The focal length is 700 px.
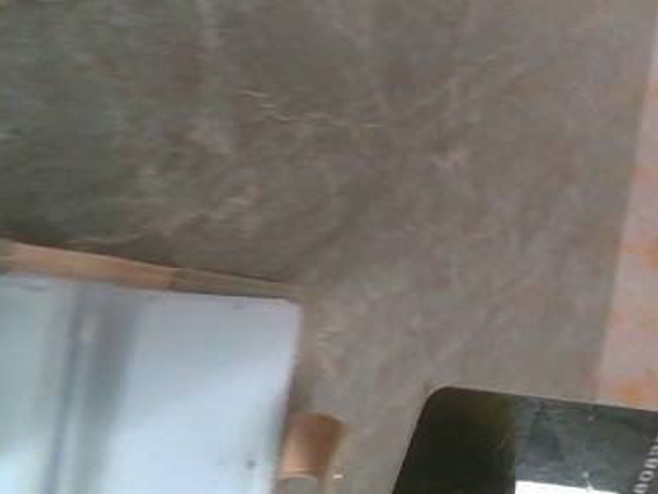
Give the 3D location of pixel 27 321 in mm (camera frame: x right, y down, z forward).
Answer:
(-56, 14, 132)

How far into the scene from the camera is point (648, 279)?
629mm

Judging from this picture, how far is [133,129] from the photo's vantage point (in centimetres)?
15.7

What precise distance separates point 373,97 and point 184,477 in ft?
0.438

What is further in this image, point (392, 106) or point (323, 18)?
point (392, 106)

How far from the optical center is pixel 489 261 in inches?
13.44

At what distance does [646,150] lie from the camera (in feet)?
2.059

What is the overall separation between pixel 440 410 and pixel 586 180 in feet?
1.339

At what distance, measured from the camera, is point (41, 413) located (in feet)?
0.446

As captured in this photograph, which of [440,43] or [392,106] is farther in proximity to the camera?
[440,43]

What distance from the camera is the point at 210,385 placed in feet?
0.566

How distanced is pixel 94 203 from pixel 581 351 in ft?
1.537

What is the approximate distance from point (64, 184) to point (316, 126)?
0.086 metres

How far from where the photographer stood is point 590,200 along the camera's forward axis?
47.7 centimetres

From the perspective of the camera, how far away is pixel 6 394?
129mm

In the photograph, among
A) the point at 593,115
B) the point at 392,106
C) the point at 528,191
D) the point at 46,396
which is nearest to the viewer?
the point at 46,396

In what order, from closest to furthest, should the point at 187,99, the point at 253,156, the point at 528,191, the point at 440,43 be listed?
the point at 187,99 < the point at 253,156 < the point at 440,43 < the point at 528,191

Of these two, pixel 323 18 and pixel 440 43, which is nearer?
pixel 323 18

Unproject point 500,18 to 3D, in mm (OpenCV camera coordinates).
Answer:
(74, -99, 307)

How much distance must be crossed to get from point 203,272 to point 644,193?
0.555m

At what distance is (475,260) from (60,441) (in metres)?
0.228

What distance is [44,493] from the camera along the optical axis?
5.45 inches

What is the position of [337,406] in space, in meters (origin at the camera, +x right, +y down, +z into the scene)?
(0.003, 0.057, 0.245)
